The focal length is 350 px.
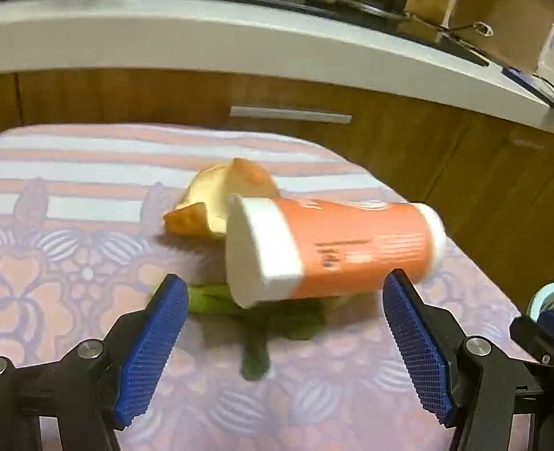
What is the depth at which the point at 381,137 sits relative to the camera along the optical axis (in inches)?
17.12

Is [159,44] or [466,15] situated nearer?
[159,44]

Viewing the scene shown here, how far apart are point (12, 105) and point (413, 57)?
43.9 cm

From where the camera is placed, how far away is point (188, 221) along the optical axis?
209 mm

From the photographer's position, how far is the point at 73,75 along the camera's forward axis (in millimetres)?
267

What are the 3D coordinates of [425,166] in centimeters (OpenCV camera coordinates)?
(23.1, -8.9, 50.7)

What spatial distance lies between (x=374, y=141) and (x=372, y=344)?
29.9 centimetres

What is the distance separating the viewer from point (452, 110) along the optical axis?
431 mm

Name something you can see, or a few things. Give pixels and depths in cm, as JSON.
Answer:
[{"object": "orange-and-white cup", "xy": [334, 249], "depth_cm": 15.4}]

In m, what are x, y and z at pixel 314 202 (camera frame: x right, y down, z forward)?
(0.019, -0.012, 0.179)

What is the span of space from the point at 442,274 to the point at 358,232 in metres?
0.147

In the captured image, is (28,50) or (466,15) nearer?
(28,50)

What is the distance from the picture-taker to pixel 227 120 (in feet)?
1.166

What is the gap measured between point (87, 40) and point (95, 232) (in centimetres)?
17.0

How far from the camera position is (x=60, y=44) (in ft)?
0.766

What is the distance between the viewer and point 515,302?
2.656 feet

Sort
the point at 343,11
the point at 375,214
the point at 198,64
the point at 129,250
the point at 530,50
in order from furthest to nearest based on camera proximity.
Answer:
the point at 530,50, the point at 343,11, the point at 198,64, the point at 129,250, the point at 375,214

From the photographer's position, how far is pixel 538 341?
0.509 ft
